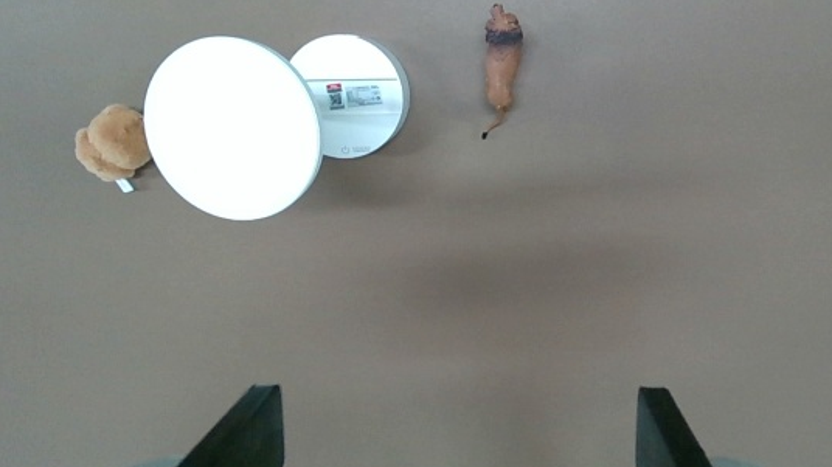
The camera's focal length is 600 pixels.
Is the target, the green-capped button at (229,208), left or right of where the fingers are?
not visible
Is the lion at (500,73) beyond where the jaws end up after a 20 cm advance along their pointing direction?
yes
